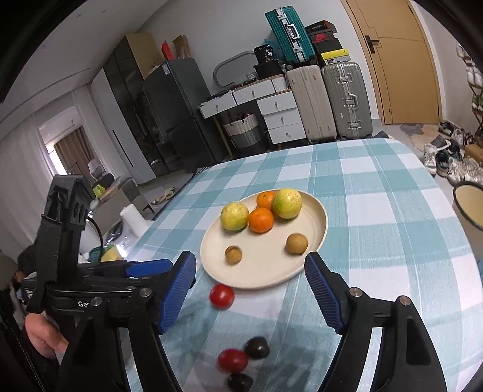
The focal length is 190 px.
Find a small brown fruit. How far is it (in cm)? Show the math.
Location: (232, 252)
Edges: (231, 245), (235, 264)
Apparent size = √((235 − 231)² + (264 − 245)²) = 19 px
Real size ≈ 2.8 cm
Depth = focal length × real size / apparent size = 190 × 2.8 / 19 = 28.0 cm
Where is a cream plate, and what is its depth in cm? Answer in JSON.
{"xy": [265, 264], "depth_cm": 25.2}
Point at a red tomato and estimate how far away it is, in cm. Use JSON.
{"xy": [222, 295], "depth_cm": 21.0}
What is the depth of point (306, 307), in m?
0.184
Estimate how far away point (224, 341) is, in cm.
17.9
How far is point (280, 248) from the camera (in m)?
0.265
